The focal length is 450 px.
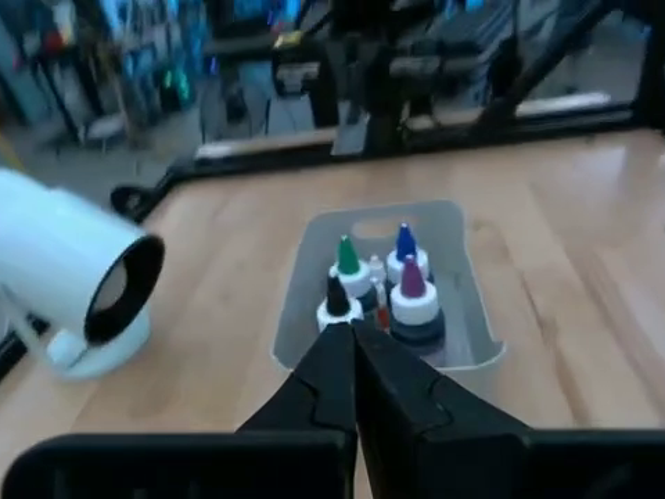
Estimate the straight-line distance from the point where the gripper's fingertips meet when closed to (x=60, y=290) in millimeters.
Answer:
313

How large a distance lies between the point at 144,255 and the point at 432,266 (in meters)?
0.273

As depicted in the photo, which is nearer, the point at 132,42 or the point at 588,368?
the point at 588,368

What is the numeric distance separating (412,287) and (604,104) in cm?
63.2

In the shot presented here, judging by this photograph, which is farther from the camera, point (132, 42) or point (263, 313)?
point (132, 42)

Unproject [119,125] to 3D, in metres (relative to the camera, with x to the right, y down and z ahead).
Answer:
(-1.911, -1.112, 3.906)

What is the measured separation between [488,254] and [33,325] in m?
0.494

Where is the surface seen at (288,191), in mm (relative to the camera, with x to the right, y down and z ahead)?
(-68, -87, 677)

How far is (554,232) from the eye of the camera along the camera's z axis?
1.596 feet

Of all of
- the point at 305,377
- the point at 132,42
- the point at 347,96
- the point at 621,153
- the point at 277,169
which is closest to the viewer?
the point at 305,377

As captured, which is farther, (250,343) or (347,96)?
(347,96)

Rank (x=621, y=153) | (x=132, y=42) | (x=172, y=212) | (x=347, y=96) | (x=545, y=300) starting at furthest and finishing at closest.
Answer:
(x=132, y=42), (x=172, y=212), (x=621, y=153), (x=347, y=96), (x=545, y=300)

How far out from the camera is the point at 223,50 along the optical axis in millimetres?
1201

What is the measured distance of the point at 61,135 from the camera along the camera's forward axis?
4.088m

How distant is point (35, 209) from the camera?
0.347 meters

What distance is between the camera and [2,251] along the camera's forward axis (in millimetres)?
335

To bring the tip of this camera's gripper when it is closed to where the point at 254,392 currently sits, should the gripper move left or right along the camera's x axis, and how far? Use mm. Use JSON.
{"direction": "left", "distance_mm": 68}

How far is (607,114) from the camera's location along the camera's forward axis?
0.681 metres

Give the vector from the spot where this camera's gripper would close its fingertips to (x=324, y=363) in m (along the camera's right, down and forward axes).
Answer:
(-0.005, 0.000, -0.029)

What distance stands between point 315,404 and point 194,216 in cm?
63.3

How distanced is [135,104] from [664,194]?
4.174 meters

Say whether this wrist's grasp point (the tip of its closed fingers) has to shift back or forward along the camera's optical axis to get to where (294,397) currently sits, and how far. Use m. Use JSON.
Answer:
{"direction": "back", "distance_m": 0.042}

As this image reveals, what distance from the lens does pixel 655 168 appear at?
56.4 cm

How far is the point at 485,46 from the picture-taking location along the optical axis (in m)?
0.901

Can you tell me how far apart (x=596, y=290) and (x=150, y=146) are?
3706 millimetres

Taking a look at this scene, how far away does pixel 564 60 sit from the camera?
633mm

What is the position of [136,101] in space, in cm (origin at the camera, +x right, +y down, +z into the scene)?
(-174.6, -131.0, 387.9)
